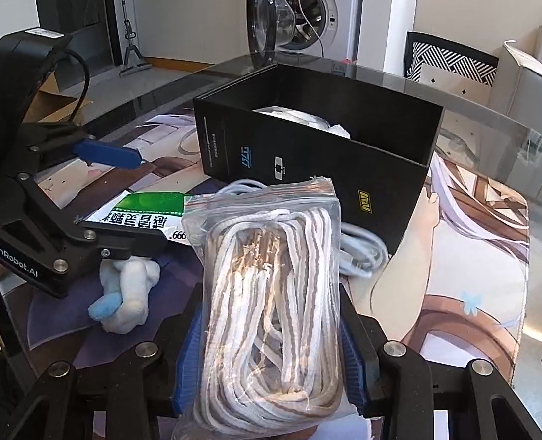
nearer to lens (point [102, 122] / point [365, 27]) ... point [102, 122]
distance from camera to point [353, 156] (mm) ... 173
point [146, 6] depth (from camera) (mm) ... 1705
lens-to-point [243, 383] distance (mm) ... 86
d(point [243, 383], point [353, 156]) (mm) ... 137
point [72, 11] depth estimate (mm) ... 1989
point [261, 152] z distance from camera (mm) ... 213
